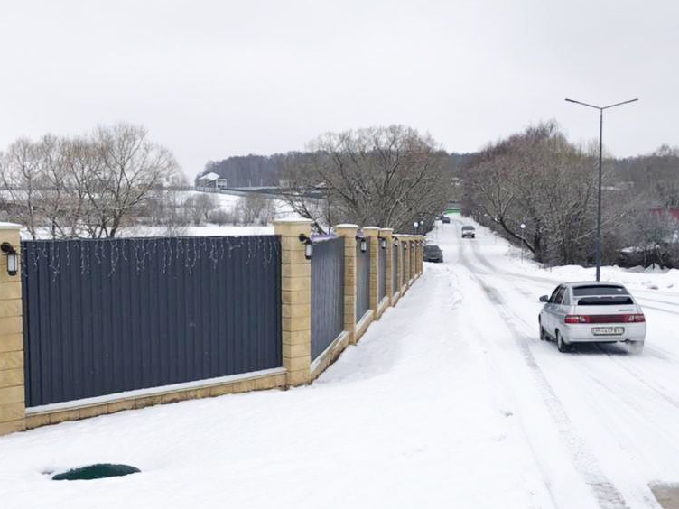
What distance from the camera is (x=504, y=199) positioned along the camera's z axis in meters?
71.0

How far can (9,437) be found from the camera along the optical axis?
860 centimetres

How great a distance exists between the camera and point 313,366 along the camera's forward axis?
12823 mm

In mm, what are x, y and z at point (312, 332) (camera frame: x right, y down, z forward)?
(-483, 1442, 13032)

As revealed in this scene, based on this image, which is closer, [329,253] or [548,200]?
[329,253]

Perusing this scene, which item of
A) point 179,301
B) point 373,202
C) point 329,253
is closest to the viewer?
point 179,301

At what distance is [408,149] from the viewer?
2429 inches

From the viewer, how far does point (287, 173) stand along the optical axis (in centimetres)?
6863

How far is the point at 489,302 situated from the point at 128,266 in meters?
19.0

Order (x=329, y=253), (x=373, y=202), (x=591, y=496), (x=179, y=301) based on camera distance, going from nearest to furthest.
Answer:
(x=591, y=496)
(x=179, y=301)
(x=329, y=253)
(x=373, y=202)

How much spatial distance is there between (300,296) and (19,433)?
15.4ft

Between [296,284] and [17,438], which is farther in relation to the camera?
[296,284]

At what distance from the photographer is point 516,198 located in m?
69.0

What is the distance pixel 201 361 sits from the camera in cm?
1074

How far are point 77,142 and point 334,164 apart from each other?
21830mm

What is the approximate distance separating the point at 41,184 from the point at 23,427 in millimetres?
57588

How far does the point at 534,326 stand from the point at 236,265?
36.0ft

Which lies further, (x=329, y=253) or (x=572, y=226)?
(x=572, y=226)

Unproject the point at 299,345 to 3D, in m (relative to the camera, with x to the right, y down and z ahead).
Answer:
(-0.67, 1.52, 11.87)

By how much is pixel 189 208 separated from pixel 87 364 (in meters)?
72.3

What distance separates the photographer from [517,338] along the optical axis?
16.8m

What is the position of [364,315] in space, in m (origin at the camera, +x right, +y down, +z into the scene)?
(0.72, 1.74, 20.06)

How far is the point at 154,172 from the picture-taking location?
62.5 m
